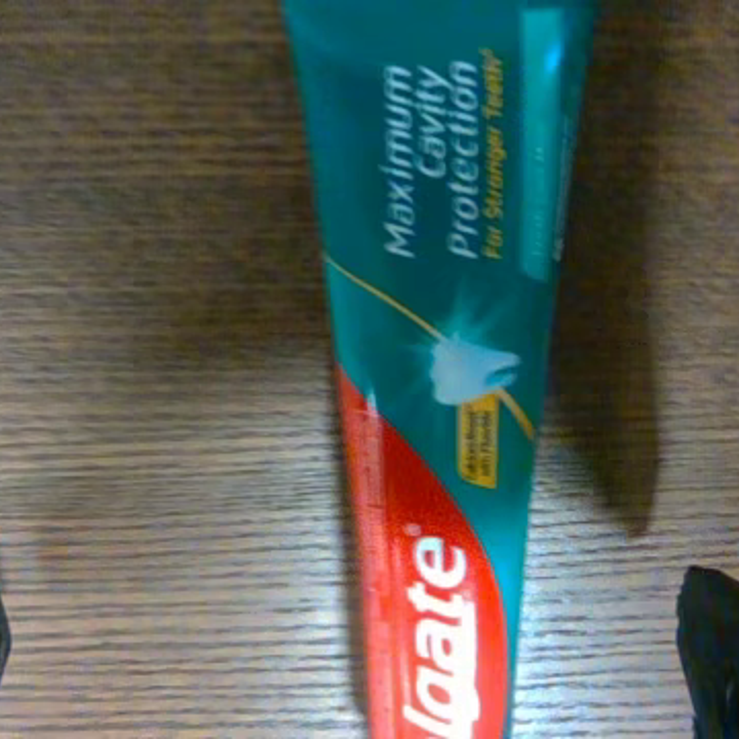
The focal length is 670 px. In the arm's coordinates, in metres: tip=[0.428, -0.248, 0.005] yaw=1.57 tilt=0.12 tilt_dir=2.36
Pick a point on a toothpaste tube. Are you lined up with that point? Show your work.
Toothpaste tube: pixel (442, 81)
Going straight down, the gripper lands at: (317, 566)
Gap right in the picture ≈ 0.012 m
Gap up in the picture ≈ 0.070 m
Picture right, in the arm's axes = (cos(yaw), sin(yaw)) = (cos(1.57), sin(1.57)) = (0.001, 1.000)
Picture up, in the arm's axes = (-sin(yaw), cos(yaw)) = (-1.000, 0.001)
Move = gap right × picture right + gap up × picture up = 0.012 × (0.001, 1.000) + 0.070 × (-1.000, 0.001) = (-0.070, 0.012) m
Goal = tip + move = (0.428, -0.248) + (-0.070, 0.012) = (0.358, -0.236) m
Length of the move = √((-0.070)² + 0.012²) = 0.071 m
Lined up (within 0.02 m)? 0.071 ≥ 0.02, so no
